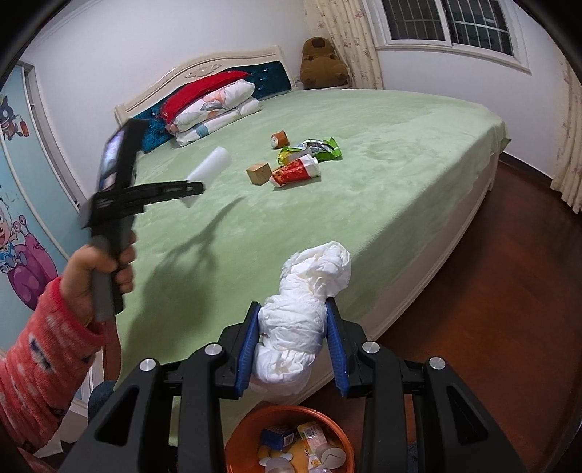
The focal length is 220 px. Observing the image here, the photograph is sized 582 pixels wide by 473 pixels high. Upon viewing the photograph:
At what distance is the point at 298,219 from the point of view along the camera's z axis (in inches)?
11.84

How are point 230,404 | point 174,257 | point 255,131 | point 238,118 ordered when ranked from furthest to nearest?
1. point 238,118
2. point 255,131
3. point 174,257
4. point 230,404

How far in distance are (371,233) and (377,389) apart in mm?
225

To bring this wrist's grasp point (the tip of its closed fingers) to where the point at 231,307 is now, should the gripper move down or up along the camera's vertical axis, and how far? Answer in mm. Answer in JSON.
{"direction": "down", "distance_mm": 24}

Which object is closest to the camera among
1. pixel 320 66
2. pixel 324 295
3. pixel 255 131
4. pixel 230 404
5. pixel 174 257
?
pixel 324 295

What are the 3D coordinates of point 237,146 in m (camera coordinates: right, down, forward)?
(-0.198, -0.371, 0.710)

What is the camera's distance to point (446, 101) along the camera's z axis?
750 millimetres

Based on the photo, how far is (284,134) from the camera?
0.558 meters

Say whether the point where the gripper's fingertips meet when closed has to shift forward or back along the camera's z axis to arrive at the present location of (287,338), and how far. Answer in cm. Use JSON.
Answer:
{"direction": "back", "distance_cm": 3.9}

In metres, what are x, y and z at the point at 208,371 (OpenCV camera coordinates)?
(-0.028, 0.039, 0.062)

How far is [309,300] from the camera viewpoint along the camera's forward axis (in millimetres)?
101

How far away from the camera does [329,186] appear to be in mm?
340

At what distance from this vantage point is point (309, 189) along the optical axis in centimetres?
34.7

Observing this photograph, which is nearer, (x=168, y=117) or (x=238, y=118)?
(x=168, y=117)

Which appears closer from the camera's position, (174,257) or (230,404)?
(230,404)

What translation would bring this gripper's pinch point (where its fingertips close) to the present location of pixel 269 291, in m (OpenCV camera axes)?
(-0.027, 0.007, 0.111)

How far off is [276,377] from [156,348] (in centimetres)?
21.6

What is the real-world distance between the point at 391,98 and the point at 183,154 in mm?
1112

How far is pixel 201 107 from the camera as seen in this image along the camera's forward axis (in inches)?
45.72

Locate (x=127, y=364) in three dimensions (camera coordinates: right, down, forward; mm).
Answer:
(-215, 145, 203)

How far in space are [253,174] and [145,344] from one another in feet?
1.123

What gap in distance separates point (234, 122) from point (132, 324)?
142.1cm

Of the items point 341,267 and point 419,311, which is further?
point 419,311

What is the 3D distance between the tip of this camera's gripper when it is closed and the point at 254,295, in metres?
0.120

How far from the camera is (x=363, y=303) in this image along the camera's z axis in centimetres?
32.0

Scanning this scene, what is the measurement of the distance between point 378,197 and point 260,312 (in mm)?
260

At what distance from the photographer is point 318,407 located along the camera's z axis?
49.8cm
